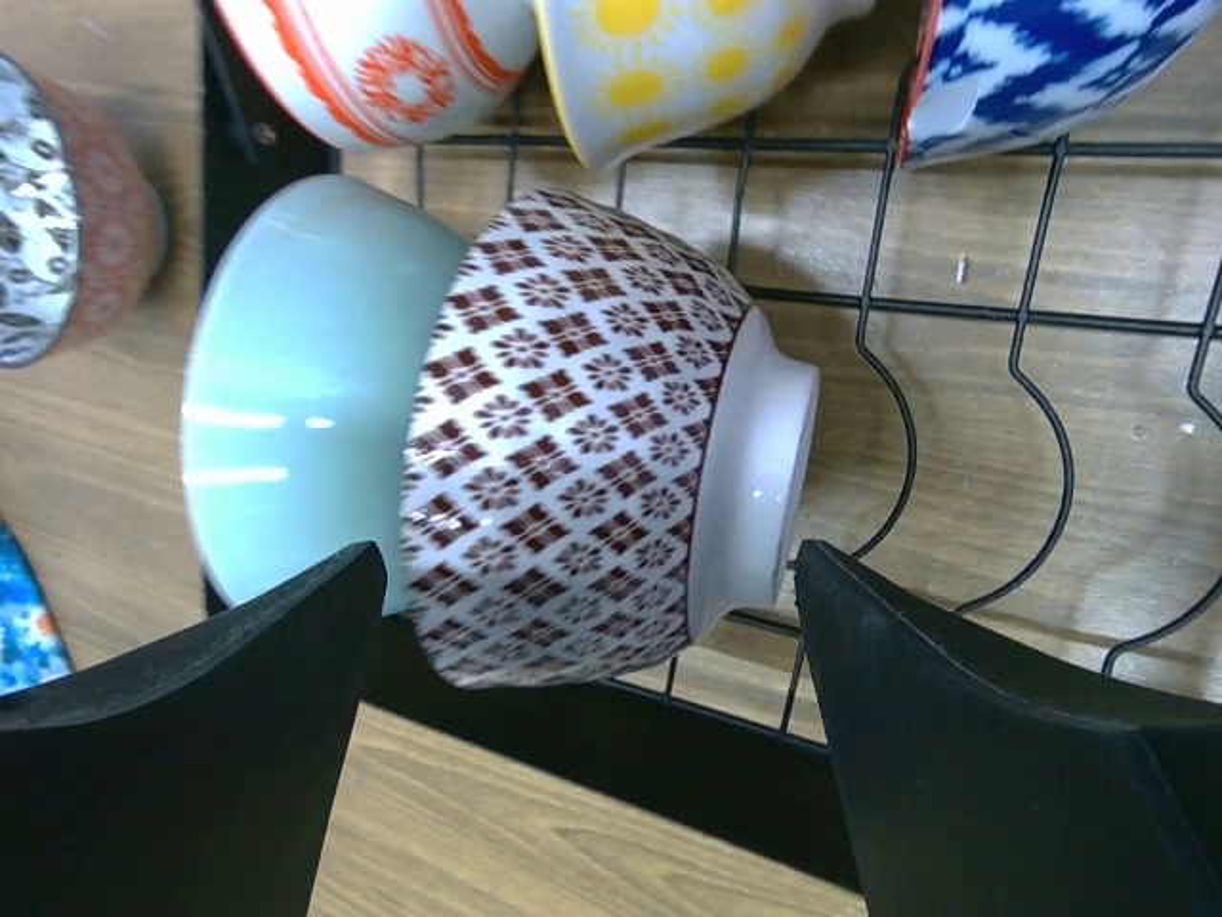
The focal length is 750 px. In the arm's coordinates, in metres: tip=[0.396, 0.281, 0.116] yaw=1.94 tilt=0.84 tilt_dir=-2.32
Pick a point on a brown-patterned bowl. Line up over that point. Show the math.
Brown-patterned bowl: at (613, 421)
Going straight down, the gripper lands at: (585, 561)
Error right in the image ≈ 0.013 m
Error up in the image ≈ 0.029 m
Image right, in the arm's axes = (cos(yaw), sin(yaw)) = (cos(1.94), sin(1.94)) = (-0.361, 0.933)
Image up, in the arm's axes = (-sin(yaw), cos(yaw)) = (-0.933, -0.361)
Move = error right × image right + error up × image up = 0.013 × (-0.361, 0.933) + 0.029 × (-0.933, -0.361) = (-0.032, 0.002) m
Target = tip + move = (0.396, 0.281) + (-0.032, 0.002) = (0.364, 0.283) m
Distance to move = √((-0.032)² + 0.002²) = 0.032 m
Lined up already (within 0.02 m)? 0.032 ≥ 0.02, so no
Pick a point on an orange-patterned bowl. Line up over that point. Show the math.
Orange-patterned bowl: at (371, 71)
Going straight down, the gripper lands at: (585, 561)
Error right in the image ≈ -0.054 m
Error up in the image ≈ 0.102 m
Image right, in the arm's axes = (cos(yaw), sin(yaw)) = (cos(1.94), sin(1.94)) = (-0.361, 0.933)
Image up, in the arm's axes = (-sin(yaw), cos(yaw)) = (-0.933, -0.361)
Move = error right × image right + error up × image up = -0.054 × (-0.361, 0.933) + 0.102 × (-0.933, -0.361) = (-0.076, -0.087) m
Target = tip + move = (0.396, 0.281) + (-0.076, -0.087) = (0.320, 0.194) m
Distance to move = √((-0.076)² + (-0.087)²) = 0.116 m
Lined up already (within 0.02 m)? 0.116 ≥ 0.02, so no
